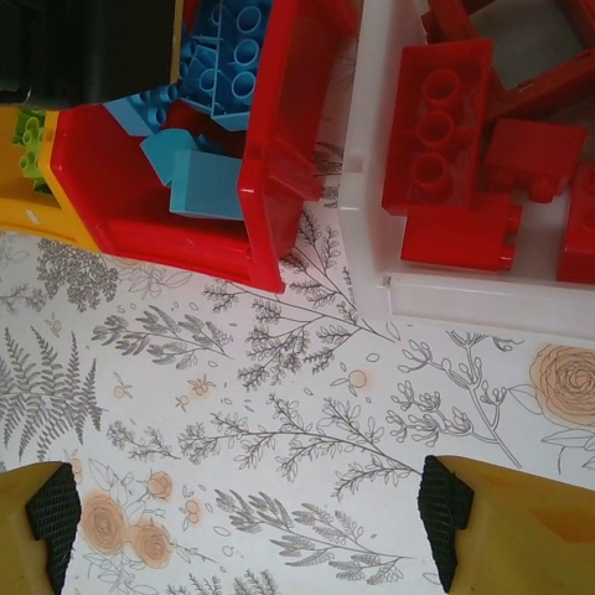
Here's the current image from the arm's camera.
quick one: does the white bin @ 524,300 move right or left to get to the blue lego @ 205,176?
left
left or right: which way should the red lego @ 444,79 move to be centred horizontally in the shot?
left
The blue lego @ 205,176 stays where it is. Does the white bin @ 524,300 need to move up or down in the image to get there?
up
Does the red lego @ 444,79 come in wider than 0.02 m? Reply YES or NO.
YES
